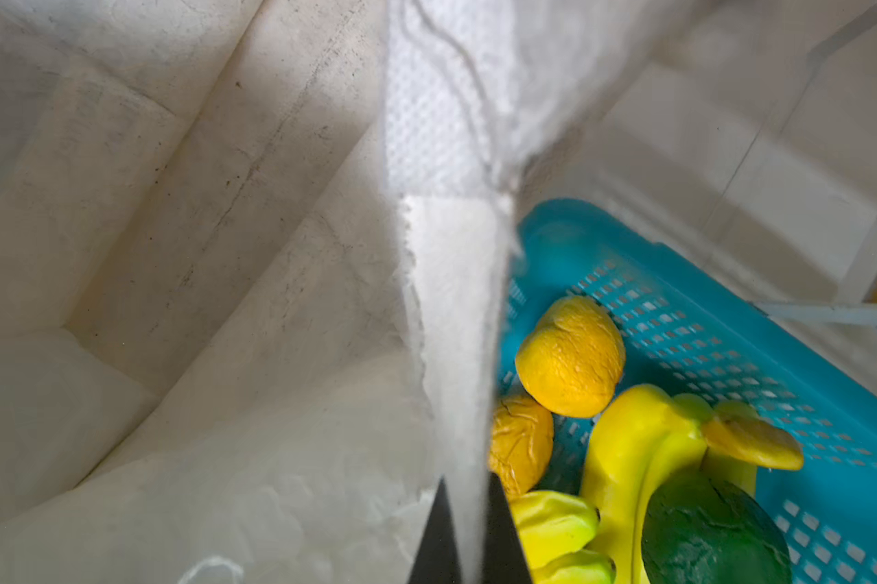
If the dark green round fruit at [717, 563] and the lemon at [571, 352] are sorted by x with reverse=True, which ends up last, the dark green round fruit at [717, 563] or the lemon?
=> The lemon
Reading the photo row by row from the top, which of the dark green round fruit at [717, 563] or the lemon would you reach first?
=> The lemon
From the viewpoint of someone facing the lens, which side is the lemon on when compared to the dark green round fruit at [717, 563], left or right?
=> Right
